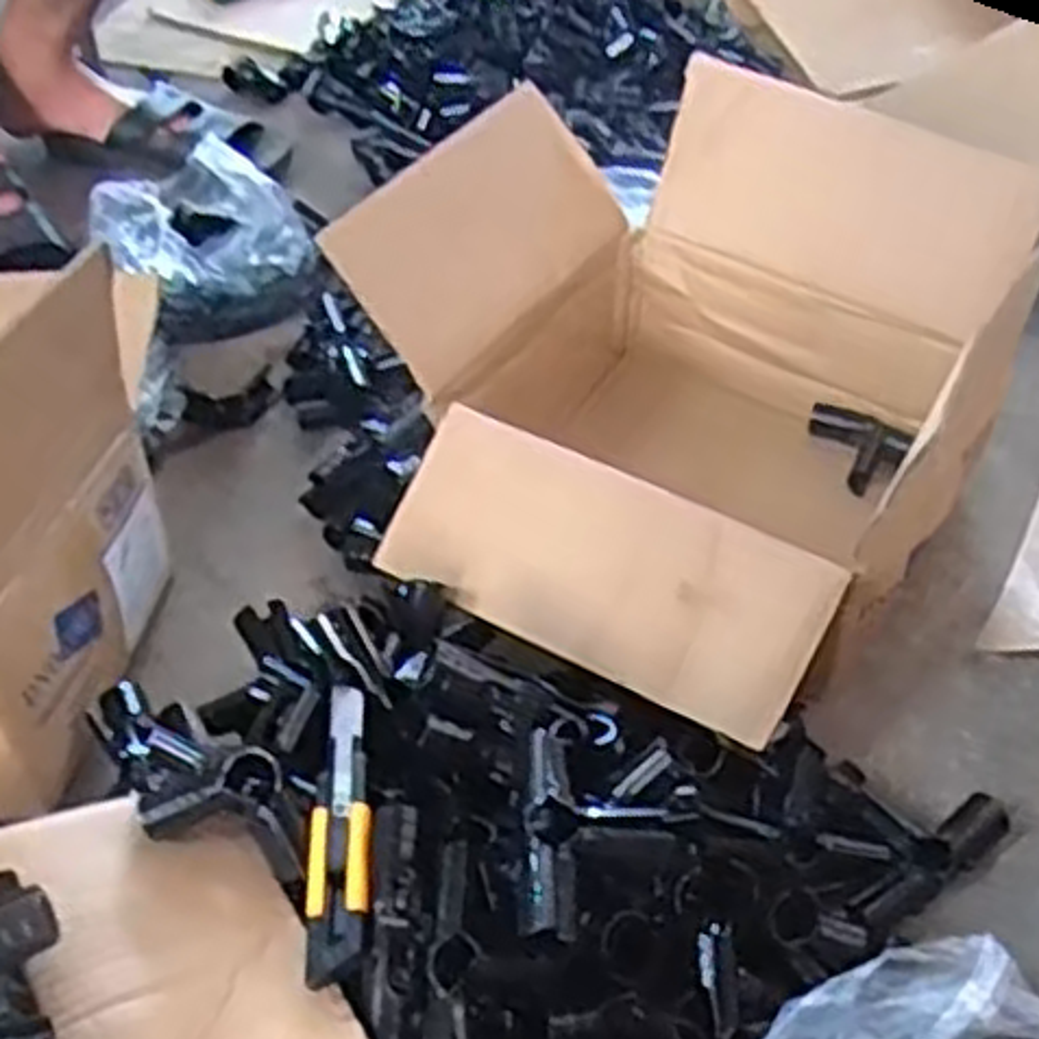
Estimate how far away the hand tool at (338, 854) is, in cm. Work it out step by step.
Opposite edges: (338, 685), (338, 981)
Actual size across the view ~ 16.4 cm
Size in the image = 981 - 685 = 296 px
Focal length ~ 1330 px
Depth = focal length * actual size / size in the image = 1330 * 16.4 / 296 = 73.7 cm
